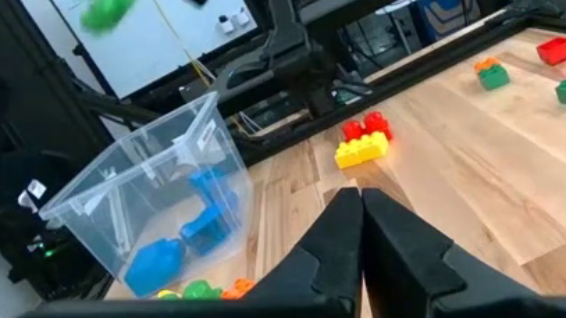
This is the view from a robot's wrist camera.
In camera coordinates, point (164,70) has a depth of 353.1cm.
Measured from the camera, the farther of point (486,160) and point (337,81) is point (337,81).
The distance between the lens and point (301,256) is 7.2cm.
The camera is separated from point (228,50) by 349.7cm.
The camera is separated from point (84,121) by 76.1cm.
